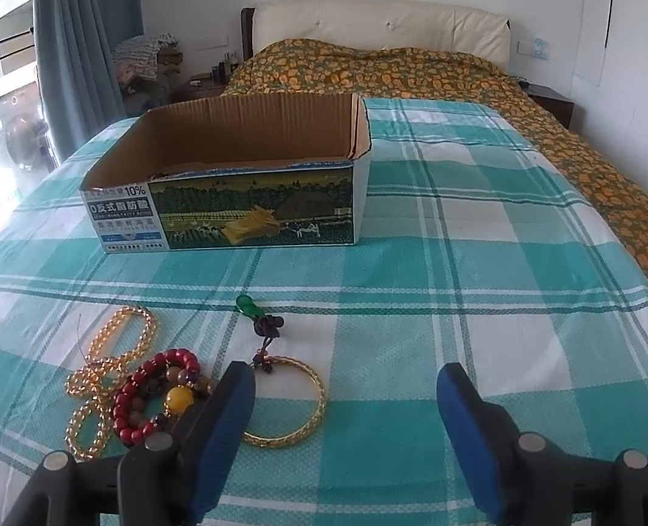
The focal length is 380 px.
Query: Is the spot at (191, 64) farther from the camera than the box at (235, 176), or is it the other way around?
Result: the spot at (191, 64)
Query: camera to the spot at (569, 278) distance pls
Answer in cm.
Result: 29.8 cm
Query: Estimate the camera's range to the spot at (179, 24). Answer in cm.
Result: 209.9 cm
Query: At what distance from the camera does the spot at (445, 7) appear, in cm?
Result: 186.2 cm
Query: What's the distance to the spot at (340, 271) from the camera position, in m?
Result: 0.321 m
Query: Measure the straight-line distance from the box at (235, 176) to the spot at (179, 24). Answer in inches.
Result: 102.1 in
